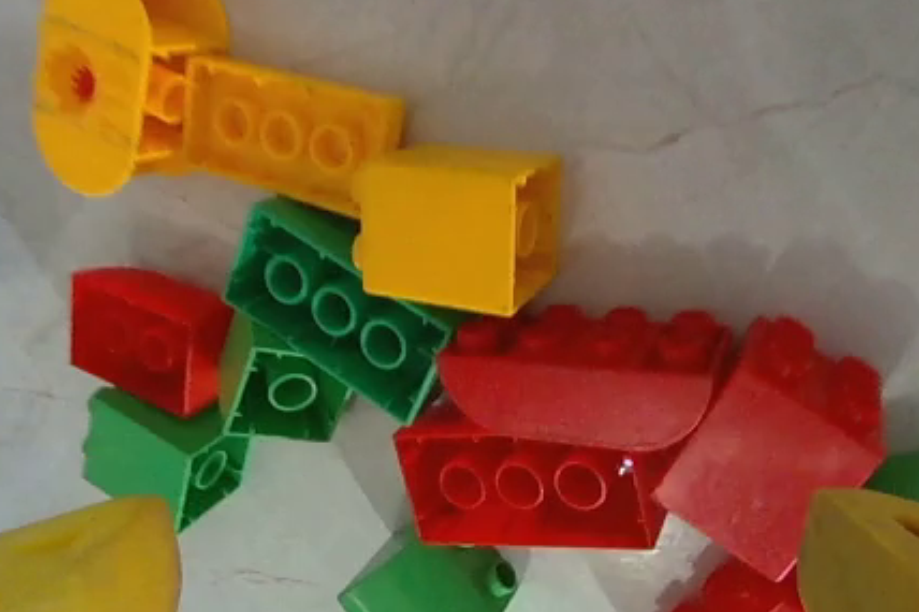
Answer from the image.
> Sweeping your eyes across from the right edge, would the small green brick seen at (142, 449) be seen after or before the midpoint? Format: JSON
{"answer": "after"}
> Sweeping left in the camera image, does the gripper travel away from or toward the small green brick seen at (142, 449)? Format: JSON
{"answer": "toward"}
